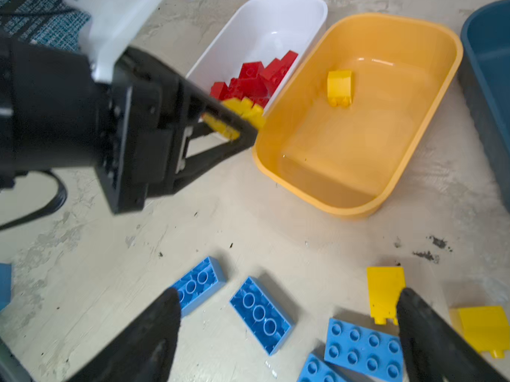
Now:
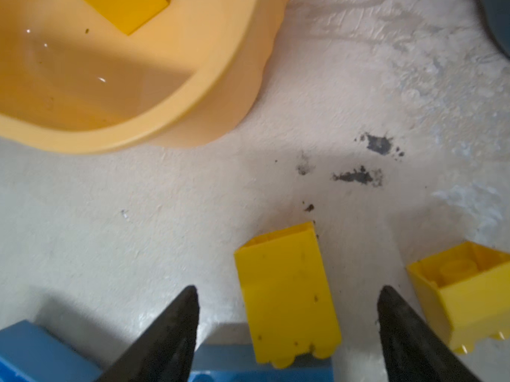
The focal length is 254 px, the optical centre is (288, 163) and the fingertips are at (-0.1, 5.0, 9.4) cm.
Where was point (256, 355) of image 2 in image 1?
[371, 312]
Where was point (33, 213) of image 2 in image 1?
[265, 232]
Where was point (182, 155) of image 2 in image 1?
[338, 223]
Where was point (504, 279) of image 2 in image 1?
[491, 313]
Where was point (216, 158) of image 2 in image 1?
[354, 229]
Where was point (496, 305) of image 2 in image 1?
[486, 324]
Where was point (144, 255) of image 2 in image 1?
[312, 265]
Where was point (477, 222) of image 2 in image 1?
[492, 297]
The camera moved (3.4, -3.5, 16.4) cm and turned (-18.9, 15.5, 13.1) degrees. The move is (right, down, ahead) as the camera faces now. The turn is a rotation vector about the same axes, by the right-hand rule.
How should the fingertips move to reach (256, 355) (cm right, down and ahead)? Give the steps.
Match in image 1: (371, 312)
Lens distortion: small
Corrected for the turn = (371, 312) rotated by (18.9, -15.5, -13.1) degrees = (312, 199)
Shift in y = 199 - 355 = -156 px
Pixels from centre = 199 - 163 = 36 px
Depth = (focal length * move down - pixels from centre * move ahead) / shift = (254 * (-3.5) - 36 * 16.4) / (-156) = (-889 - 590.4) / (-156) = -1479.4 / (-156) = 9.5 cm
Right of the camera: about -1.2 cm
Down from the camera: about 6.7 cm
From the fingertips = (right, down, depth) - fingertips = (-1.2, 6.7, 9.5) - (-0.1, 5.0, 9.4) = (-1.1, 1.7, 0.1) cm
Between the fingers? maybe
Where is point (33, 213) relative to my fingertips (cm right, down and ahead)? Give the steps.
Match in image 1: (265, 232)
Lens distortion: small
Corrected for the turn = (265, 232) rotated by (18.9, -15.5, -13.1) degrees = (202, 160)
Shift in x = 202 - 33 = 169 px
Pixels from centre = 202 - 288 = -86 px
Depth = (focal length * move right - pixels from centre * move ahead) / shift = (254 * 3.4 - (-86) * 16.4) / 169 = (863.6 - (-1410.4)) / 169 = 2274 / 169 = 13.5 cm
Right of the camera = (x - centre x) * depth / focal length = (33 - 288) * 13.5 / 254 = -13.6 cm
Down from the camera = (y - centre y) * depth / focal length = (213 - 163) * 13.5 / 254 = 2.7 cm
From the fingertips = (right, down, depth) - fingertips = (-13.6, 2.7, 13.5) - (-0.1, 5.0, 9.4) = (-13.5, -2.3, 4.1) cm
Between the fingers? no
